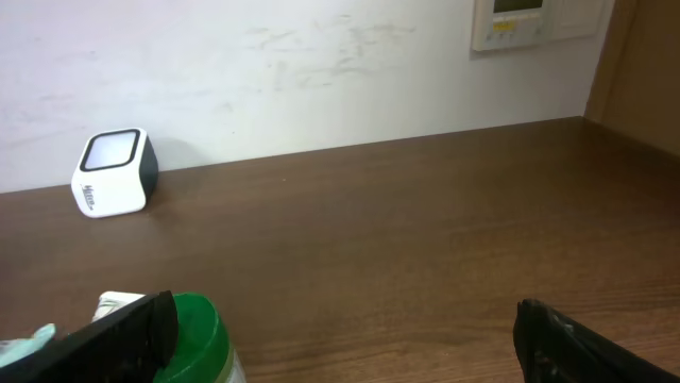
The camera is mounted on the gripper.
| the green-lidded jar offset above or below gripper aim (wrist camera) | down by 9.4 centimetres |
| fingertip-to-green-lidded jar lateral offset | left by 7.3 centimetres |
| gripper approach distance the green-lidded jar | 6.0 centimetres |
